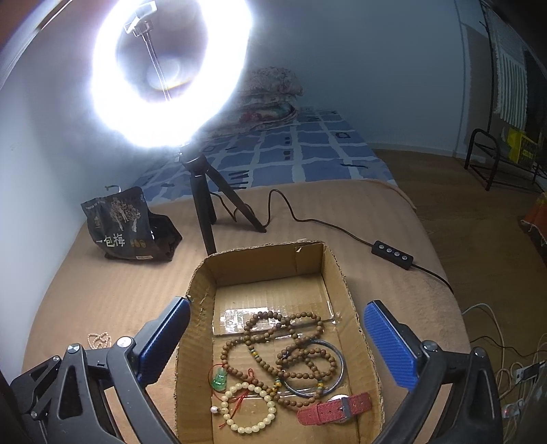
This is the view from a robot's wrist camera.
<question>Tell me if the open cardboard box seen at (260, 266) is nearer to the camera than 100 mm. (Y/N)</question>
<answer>N</answer>
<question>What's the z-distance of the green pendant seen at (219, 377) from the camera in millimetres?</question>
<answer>199</answer>
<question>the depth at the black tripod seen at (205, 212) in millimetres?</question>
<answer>305</answer>
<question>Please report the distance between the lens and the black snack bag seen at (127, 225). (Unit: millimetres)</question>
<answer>337</answer>
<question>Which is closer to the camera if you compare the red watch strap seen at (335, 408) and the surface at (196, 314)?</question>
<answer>red watch strap seen at (335, 408)</answer>
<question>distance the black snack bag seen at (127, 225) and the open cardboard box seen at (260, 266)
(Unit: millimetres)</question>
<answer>281</answer>
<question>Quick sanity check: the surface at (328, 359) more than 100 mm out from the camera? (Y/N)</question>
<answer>Y</answer>
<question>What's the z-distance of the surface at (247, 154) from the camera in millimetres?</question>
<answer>731</answer>
